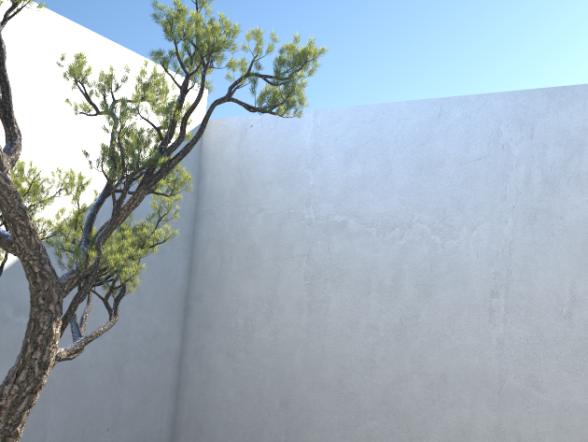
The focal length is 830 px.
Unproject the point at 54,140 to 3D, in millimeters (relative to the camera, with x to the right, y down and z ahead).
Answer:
(-1534, -511, 5355)

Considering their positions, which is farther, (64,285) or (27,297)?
(27,297)

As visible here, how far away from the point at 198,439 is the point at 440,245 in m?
2.36

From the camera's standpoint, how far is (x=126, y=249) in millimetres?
3392

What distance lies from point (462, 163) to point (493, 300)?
0.91 m

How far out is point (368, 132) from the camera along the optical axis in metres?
5.80

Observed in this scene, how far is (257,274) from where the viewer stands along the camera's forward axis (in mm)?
6090

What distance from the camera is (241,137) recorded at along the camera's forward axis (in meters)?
6.40

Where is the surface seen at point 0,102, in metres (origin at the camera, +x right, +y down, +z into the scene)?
(-1.15, -0.46, 3.29)

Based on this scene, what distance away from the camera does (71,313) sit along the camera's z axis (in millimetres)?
3149

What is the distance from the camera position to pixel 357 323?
18.3 feet

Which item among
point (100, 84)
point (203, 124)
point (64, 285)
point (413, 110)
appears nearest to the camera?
point (64, 285)

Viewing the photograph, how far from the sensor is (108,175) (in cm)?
339

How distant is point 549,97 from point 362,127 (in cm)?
128

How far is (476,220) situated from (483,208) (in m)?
0.08

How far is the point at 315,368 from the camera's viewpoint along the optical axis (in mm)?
5680

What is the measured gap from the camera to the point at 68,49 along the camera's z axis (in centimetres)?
548

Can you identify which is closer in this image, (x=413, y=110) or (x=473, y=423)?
(x=473, y=423)

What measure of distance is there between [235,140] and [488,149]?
203cm

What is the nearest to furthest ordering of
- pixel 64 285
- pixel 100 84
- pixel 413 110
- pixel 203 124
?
pixel 64 285, pixel 203 124, pixel 100 84, pixel 413 110

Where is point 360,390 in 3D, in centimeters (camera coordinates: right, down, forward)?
(45, 113, 546)

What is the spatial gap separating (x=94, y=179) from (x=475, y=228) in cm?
254

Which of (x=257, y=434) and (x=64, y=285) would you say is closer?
(x=64, y=285)
